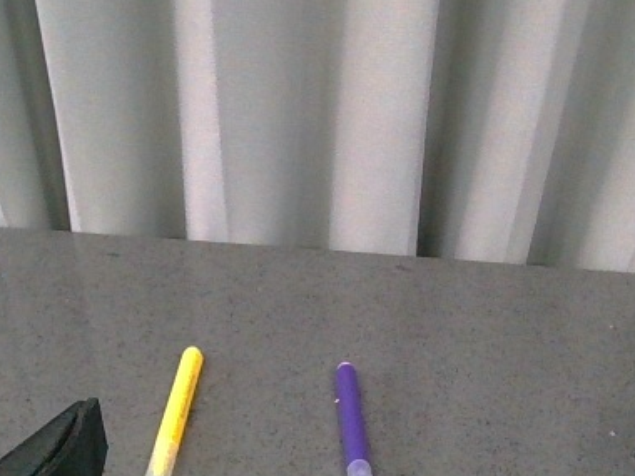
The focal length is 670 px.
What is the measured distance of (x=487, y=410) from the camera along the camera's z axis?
0.47 meters

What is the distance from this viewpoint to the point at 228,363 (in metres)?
0.51

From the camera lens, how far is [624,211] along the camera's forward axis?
2.135ft

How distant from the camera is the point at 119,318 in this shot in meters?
0.55

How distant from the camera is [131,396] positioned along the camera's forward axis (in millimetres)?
465

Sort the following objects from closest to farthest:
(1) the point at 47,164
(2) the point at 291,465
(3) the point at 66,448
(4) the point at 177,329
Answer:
(3) the point at 66,448, (2) the point at 291,465, (4) the point at 177,329, (1) the point at 47,164

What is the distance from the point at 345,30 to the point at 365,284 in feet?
0.74

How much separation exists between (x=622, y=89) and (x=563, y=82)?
0.06 meters

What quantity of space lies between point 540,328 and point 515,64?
226 millimetres

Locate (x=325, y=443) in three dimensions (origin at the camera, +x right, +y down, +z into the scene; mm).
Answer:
(5, 136, 434)

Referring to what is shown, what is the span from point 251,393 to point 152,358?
88mm

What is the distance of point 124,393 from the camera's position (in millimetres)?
467

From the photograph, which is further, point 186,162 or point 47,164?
point 47,164

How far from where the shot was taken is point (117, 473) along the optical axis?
400 mm

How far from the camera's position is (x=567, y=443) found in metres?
0.45

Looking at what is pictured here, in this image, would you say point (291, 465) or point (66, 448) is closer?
point (66, 448)

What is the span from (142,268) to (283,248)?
142 millimetres

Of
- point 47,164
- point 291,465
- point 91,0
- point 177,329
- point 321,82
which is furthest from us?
point 47,164

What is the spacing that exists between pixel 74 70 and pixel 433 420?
429mm

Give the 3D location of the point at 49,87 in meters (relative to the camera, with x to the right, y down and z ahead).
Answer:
(-0.257, -0.144, 0.643)

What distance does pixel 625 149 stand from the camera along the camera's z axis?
627 millimetres

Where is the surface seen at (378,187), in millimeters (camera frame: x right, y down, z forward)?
(58, -47, 646)

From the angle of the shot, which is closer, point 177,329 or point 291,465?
point 291,465
